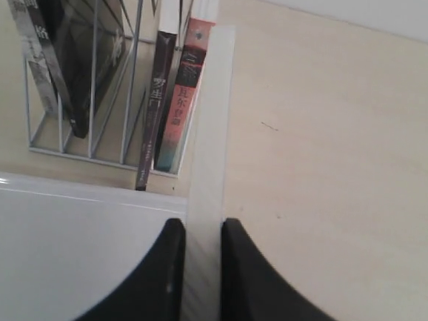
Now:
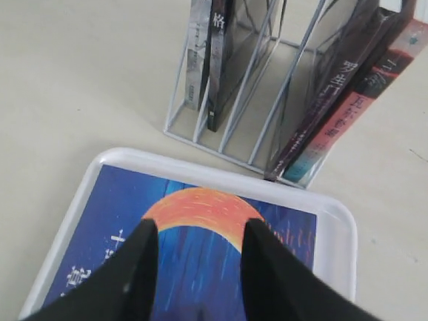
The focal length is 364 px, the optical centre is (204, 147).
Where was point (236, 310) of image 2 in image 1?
hidden
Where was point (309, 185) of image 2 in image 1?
[179, 170]
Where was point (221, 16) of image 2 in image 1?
[41, 28]
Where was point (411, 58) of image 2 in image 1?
[204, 50]
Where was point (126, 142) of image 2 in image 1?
out of view
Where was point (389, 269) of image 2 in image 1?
[255, 229]
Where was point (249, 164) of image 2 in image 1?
[122, 163]
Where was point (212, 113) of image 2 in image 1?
[73, 121]
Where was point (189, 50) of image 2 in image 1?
[30, 62]
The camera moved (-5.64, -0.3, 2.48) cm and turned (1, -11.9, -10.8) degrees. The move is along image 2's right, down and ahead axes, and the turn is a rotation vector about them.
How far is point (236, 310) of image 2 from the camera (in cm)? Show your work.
In image 1: hidden, so can't triangulate
Depth by eye ≈ 30.1 cm
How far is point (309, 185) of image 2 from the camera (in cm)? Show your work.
In image 1: (179, 170)
Lens distortion: small
With the camera's turn undone = (179, 170) rotated by (-1, 11.9, 10.8) degrees = (250, 179)
Parallax in x = 250 − 309 = -59 px
Pixels from centre = 250 − 204 = 46 px
Depth = (focal length × move right − pixels from centre × move ahead) / parallax = (364 × (-5.64) − 46 × 2.48) / (-59) = (-2052.96 − 114.08) / (-59) = -2167.04 / (-59) = 36.7 cm
